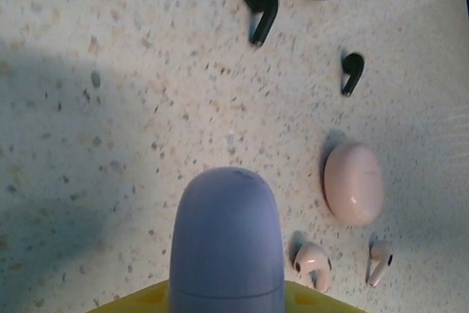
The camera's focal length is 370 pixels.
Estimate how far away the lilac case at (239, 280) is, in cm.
6.2
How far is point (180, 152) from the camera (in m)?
0.140
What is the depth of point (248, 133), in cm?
17.1
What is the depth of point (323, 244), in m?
0.207
